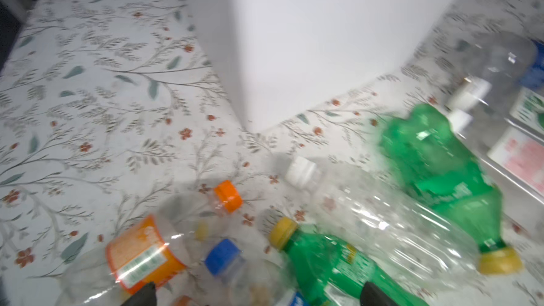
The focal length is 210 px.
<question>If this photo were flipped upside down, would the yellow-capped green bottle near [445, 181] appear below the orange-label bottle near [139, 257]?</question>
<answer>yes</answer>
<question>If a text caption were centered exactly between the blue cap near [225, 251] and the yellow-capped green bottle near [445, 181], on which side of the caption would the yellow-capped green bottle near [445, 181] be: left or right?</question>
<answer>right</answer>
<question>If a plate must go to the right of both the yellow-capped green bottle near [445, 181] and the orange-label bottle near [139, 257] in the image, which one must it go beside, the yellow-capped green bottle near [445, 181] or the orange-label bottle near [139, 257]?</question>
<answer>the yellow-capped green bottle</answer>
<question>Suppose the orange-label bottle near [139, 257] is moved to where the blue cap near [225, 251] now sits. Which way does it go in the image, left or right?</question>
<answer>right</answer>
